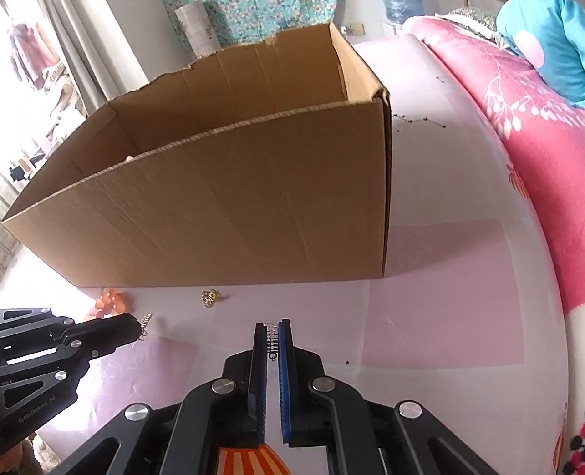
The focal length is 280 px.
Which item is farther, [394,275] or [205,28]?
[205,28]

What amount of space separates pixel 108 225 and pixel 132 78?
1.793 metres

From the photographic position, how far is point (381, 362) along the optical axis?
0.132 metres

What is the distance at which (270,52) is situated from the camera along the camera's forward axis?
0.244 metres

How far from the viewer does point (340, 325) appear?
152mm

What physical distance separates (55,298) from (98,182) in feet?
0.767

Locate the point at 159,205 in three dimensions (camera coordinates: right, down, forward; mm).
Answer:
(-63, -16, 122)

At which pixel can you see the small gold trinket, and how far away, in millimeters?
[210,297], 183 millimeters

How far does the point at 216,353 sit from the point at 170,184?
105 mm

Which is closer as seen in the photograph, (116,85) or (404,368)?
(404,368)

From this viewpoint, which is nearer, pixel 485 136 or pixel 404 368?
pixel 404 368

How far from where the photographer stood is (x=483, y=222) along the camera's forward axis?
0.531 ft

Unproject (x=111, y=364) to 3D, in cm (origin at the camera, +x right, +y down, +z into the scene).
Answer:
(-13.7, 9.5, 16.4)

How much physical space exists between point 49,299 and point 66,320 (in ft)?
0.559

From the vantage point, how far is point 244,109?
0.978 ft

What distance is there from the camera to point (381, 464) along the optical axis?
1.71 inches

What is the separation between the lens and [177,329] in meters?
0.173

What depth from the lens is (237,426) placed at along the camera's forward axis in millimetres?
62
